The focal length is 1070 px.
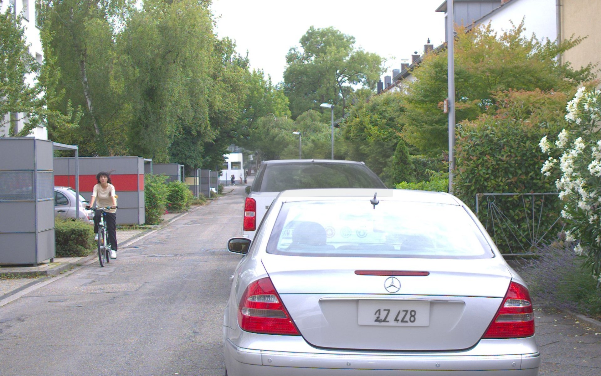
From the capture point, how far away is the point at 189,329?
10.9 metres

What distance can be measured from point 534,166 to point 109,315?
6405mm

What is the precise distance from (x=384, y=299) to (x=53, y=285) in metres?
11.9

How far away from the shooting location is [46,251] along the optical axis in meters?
19.0

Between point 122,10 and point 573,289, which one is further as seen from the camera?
point 122,10

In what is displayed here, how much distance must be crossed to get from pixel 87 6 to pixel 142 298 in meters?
37.1

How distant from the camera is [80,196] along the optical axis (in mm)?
28687

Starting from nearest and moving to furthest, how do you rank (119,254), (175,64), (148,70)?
(119,254) < (148,70) < (175,64)

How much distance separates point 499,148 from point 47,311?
657 cm

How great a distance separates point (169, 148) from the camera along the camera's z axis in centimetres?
5453

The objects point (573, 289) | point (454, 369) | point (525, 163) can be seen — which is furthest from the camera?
point (525, 163)

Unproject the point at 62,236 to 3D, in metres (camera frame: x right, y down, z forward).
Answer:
(-4.51, 0.99, 20.46)

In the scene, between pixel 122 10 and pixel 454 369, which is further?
pixel 122 10

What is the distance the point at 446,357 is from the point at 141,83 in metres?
45.0

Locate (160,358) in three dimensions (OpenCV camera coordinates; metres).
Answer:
(-1.18, 1.48, 9.15)

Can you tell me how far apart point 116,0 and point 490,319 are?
150 feet

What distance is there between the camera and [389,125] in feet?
115

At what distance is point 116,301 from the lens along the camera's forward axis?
44.9 feet

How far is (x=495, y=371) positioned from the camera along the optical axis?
17.7ft

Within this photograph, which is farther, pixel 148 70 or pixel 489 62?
pixel 148 70

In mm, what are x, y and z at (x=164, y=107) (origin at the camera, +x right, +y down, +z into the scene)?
(-6428, -3669, 51386)

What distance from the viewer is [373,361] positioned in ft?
17.9

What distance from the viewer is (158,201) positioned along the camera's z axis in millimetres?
38315
